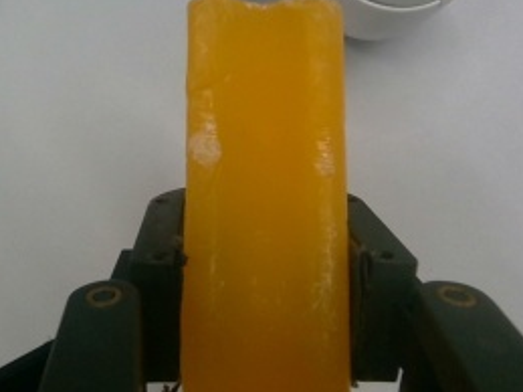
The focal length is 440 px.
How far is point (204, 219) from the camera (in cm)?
8.0
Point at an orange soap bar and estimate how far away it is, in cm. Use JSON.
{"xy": [265, 324], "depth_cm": 7.7}
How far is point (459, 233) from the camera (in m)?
0.211
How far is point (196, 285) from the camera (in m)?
0.079
